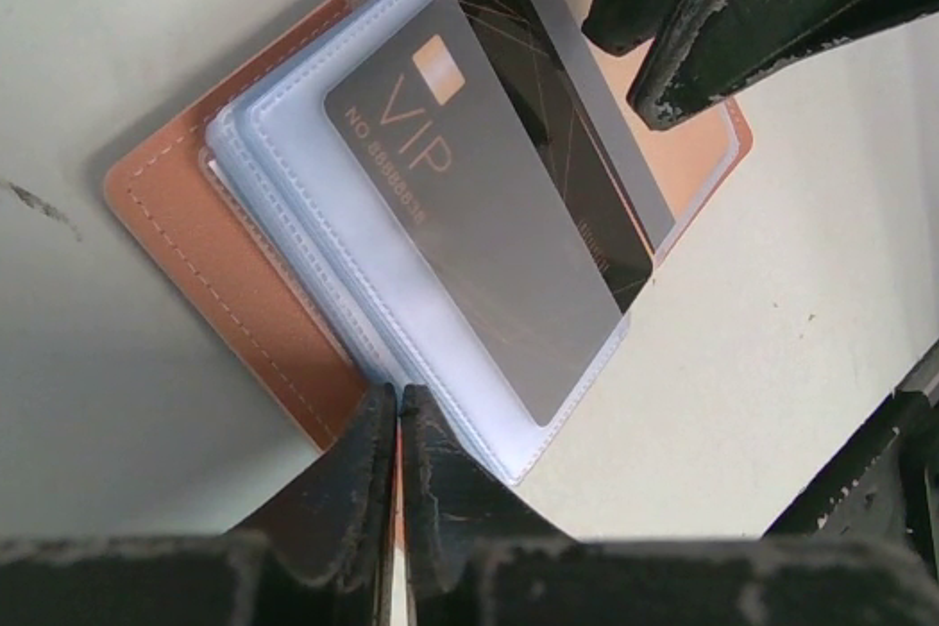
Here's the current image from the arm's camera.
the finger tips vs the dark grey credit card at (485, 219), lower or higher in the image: lower
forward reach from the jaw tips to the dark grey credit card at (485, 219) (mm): 31
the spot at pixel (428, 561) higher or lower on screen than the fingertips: lower
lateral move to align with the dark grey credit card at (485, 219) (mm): 18 right
